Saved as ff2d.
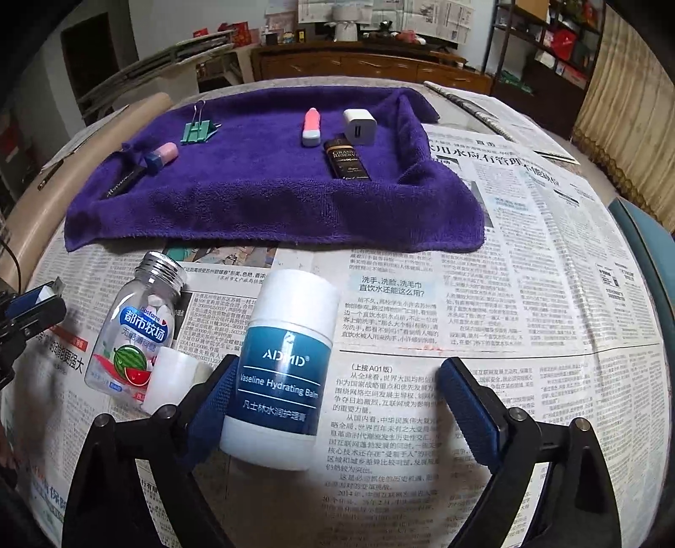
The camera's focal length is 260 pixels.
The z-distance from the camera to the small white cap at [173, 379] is 9 cm.
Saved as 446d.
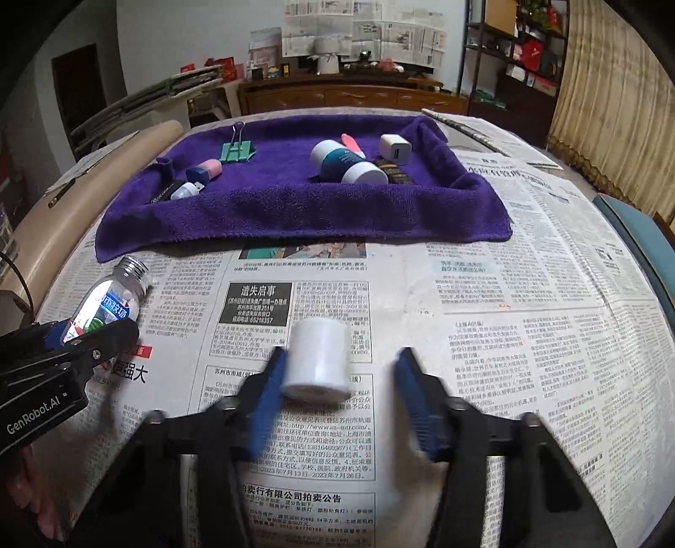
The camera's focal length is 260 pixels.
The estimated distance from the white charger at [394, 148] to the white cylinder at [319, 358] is 23 cm.
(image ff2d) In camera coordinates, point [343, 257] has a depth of 15 cm.
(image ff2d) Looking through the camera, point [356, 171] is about 17 cm away.
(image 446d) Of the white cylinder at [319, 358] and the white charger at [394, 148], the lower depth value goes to the white cylinder.
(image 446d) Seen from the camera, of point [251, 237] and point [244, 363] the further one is point [251, 237].
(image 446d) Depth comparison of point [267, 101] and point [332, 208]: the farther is point [267, 101].
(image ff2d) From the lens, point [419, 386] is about 11 cm away.
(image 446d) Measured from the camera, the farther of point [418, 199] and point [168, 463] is point [418, 199].
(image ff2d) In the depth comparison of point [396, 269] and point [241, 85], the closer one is point [396, 269].
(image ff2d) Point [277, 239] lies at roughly 15 cm from the camera.
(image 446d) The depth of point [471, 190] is 17 cm.
